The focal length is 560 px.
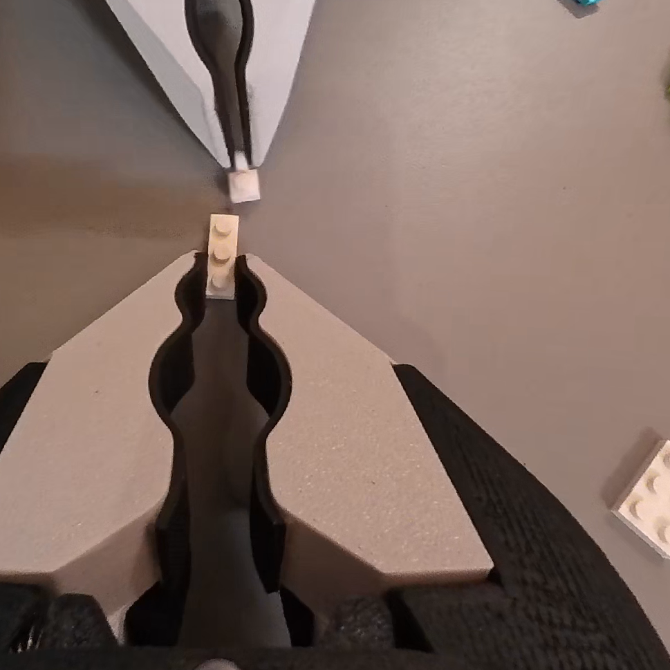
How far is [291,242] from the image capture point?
0.519 feet

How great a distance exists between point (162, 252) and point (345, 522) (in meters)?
0.10

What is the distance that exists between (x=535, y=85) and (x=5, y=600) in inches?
7.78

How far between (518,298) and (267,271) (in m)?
0.08

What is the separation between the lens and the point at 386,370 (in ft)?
0.32

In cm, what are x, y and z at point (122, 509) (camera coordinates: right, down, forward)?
(-2.7, 2.2, 6.8)

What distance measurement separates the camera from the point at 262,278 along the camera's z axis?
0.392 ft

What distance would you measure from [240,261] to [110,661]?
3.57 inches

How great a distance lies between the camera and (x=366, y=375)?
9.7 centimetres

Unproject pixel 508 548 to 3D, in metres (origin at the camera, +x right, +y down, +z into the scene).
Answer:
(0.019, 0.025, 0.073)

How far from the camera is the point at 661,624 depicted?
155 mm

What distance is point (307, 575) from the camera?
7.3cm

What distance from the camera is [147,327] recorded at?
3.93 inches

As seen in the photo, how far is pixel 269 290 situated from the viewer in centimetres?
11.6

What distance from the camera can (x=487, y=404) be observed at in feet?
0.52

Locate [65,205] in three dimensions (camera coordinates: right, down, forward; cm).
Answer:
(-7.7, -3.7, 14.5)
